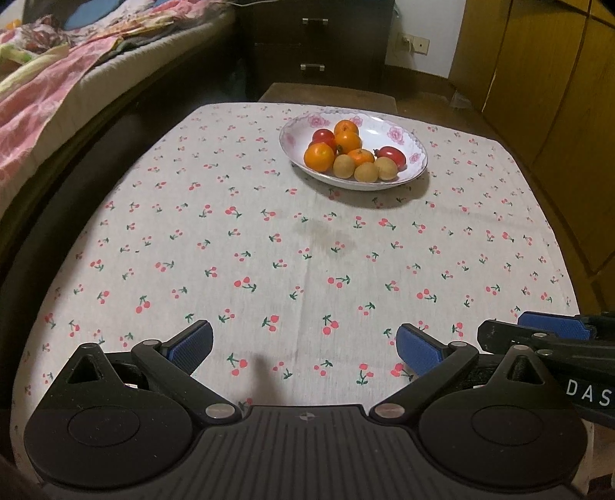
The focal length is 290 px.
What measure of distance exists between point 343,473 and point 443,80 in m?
1.72

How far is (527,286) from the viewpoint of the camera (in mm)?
251

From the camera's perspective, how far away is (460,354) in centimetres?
8.5

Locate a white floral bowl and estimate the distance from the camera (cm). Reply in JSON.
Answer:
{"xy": [408, 148], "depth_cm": 35.5}

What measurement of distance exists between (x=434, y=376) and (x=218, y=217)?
0.26 metres

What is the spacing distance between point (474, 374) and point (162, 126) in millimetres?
611

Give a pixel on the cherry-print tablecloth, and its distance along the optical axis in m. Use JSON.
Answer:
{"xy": [269, 250], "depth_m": 0.268}

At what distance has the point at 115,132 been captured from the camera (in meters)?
0.33

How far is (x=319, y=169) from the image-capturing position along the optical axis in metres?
0.31

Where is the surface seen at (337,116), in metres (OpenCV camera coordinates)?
(0.046, -0.213, 0.390)

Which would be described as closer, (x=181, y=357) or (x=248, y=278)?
(x=181, y=357)

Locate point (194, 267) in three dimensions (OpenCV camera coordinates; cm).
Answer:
(-10.3, 0.7, 25.0)

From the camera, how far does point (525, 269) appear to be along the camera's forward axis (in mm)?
264

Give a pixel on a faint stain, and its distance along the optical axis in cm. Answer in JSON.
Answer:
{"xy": [319, 235], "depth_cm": 28.2}

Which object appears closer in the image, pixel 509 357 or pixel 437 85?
pixel 509 357

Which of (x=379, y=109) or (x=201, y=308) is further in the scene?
(x=379, y=109)

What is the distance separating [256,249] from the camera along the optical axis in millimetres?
268

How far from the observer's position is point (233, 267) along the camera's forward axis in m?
0.25

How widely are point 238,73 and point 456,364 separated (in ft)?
3.73

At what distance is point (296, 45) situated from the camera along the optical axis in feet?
2.85
